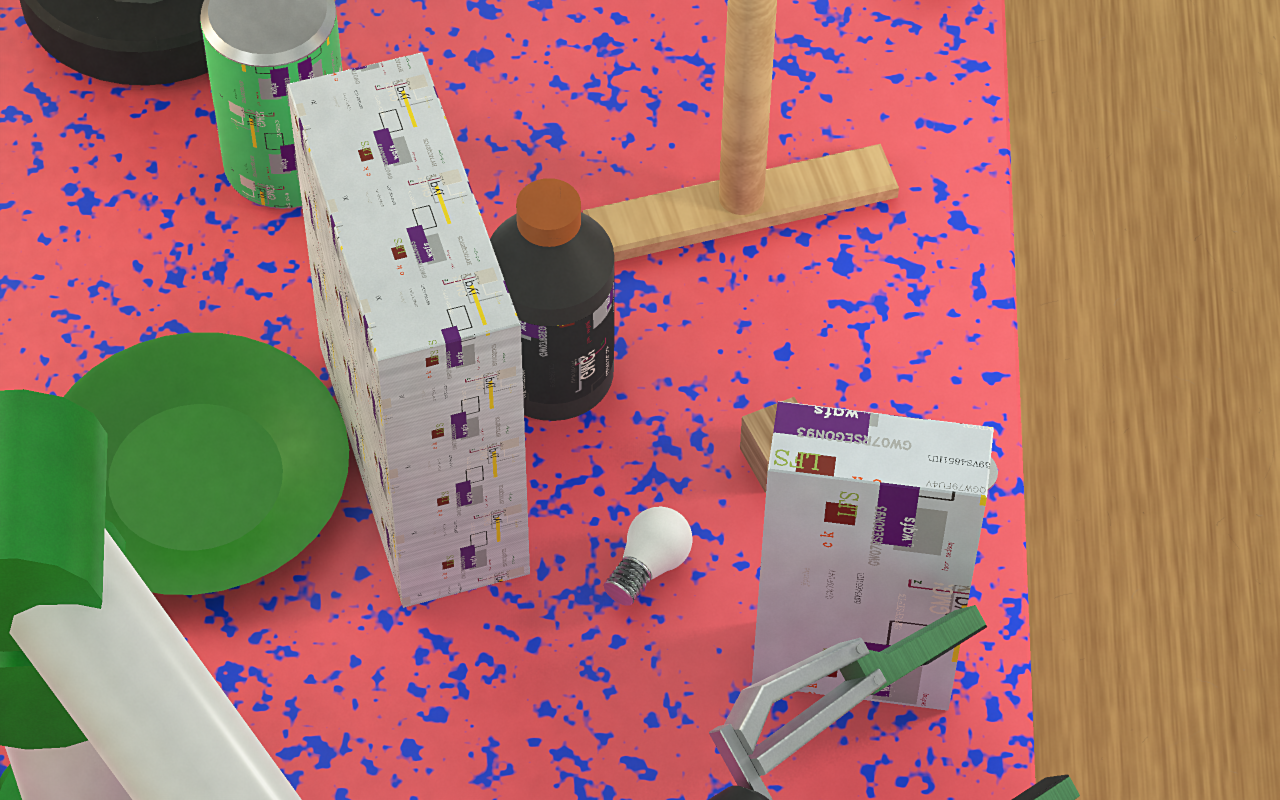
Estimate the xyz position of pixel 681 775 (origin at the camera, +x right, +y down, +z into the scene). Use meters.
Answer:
(0.019, 0.172, 1.504)

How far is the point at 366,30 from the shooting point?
1.750m

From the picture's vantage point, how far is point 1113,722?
8.074 ft

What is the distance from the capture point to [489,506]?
59.12 inches

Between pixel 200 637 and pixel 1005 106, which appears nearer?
pixel 200 637

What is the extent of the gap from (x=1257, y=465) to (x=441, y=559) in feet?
3.974

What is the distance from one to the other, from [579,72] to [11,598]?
600 mm

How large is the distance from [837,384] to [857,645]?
26.1 centimetres

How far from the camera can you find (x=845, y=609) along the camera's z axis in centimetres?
146.1

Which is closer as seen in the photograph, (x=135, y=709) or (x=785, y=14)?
(x=135, y=709)

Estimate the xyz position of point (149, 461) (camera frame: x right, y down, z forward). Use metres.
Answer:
(-0.238, 0.030, 1.592)

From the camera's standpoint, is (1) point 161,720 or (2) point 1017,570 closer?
(1) point 161,720

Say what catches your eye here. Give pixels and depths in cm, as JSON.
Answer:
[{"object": "box", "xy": [414, 327], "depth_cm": 138.9}, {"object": "bulb", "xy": [649, 552], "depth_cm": 154.1}]

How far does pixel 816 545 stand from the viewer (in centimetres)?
141.9

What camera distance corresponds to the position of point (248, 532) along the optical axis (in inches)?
61.82

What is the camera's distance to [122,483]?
1585 mm

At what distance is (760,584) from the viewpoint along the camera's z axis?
1.453 metres

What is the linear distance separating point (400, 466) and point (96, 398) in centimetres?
22.0
